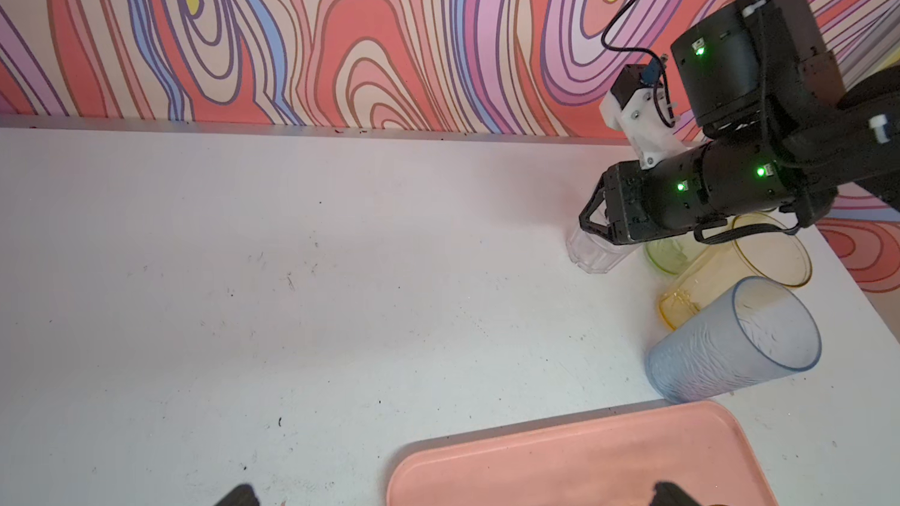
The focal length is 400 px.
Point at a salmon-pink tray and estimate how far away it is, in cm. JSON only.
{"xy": [512, 503], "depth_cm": 36.0}
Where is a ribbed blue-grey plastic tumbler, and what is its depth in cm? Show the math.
Position in the image: (732, 353)
Edge pixels: (717, 298), (742, 387)
Size in pixels = √((742 − 717)² + (387 − 298)²) = 92 px
True size ≈ 7.8 cm
Depth = focal length × true size / size in pixels = 400 × 7.8 / 92 = 33.9 cm
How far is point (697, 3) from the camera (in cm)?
53.5
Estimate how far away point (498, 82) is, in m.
0.570
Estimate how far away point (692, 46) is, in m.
0.280
